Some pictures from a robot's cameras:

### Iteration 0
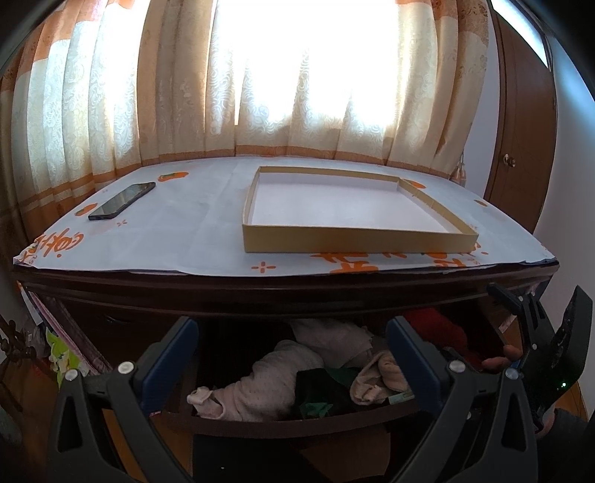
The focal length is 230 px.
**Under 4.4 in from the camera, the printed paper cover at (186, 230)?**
No.


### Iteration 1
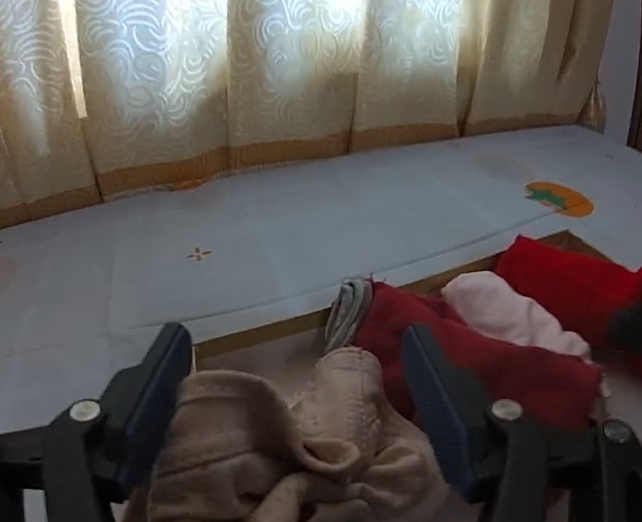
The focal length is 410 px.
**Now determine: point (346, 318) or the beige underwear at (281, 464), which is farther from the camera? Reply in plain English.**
Comparing the beige underwear at (281, 464) and point (346, 318), the more distant object is point (346, 318).

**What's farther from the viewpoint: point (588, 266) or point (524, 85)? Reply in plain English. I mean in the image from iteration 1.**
When point (588, 266) and point (524, 85) are compared by camera distance, the farther is point (524, 85).

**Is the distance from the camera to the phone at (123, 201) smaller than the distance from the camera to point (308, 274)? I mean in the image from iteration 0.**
No.

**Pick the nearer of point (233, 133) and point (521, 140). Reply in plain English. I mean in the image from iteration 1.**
Between point (233, 133) and point (521, 140), the one more in the foreground is point (233, 133).

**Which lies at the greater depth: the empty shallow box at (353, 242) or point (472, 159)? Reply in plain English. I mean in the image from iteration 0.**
Depth comparison of the empty shallow box at (353, 242) and point (472, 159): the farther is point (472, 159).

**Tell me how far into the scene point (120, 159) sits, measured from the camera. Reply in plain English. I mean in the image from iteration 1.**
From the lens, point (120, 159) is about 15 in away.

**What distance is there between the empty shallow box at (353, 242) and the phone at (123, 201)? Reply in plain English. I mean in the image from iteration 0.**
The vector from the empty shallow box at (353, 242) to the phone at (123, 201) has a length of 15 in.

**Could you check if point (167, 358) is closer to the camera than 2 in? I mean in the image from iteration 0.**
No.

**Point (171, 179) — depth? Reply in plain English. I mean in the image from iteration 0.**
Judging by eye, point (171, 179) is 17 in from the camera.

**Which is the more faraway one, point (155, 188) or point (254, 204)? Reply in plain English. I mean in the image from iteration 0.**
Measured from the camera, the farther of point (155, 188) and point (254, 204) is point (155, 188).

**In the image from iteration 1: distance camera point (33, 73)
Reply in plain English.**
Point (33, 73) has a depth from the camera of 11 in.

